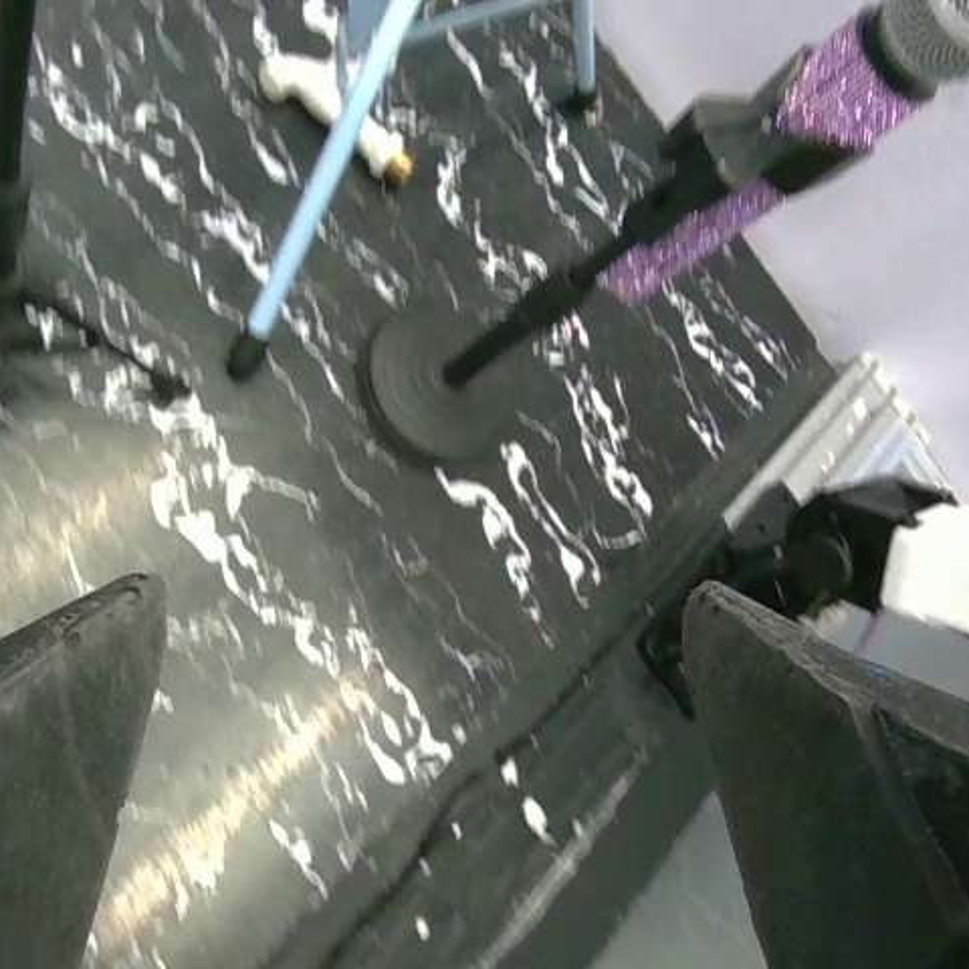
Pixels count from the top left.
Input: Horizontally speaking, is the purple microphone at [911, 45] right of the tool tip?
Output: yes
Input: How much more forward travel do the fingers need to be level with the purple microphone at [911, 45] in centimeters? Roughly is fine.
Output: Looks like 21 cm.
